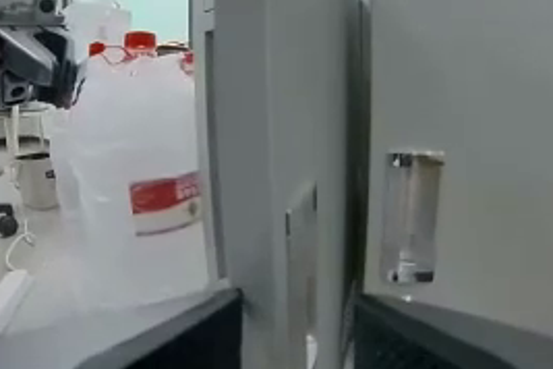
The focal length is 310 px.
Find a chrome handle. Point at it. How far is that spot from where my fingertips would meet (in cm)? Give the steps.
Where the fingertips would meet: at (290, 291), depth ≈ 10.7 cm
Chrome handle: at (413, 175), depth ≈ 21.9 cm
Forward = object depth − fingertip depth = 21.9 − 10.7 = 11.2 cm
Right of the fingertips ≈ 8.1 cm
Down from the fingertips ≈ -3.0 cm
Distance = √(forward² + right² + down²) = √(11.2² + 8.1² + (-3.0)²) = 14.1 cm
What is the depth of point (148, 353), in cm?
6.3
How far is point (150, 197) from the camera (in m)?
0.490
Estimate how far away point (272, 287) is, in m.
0.107
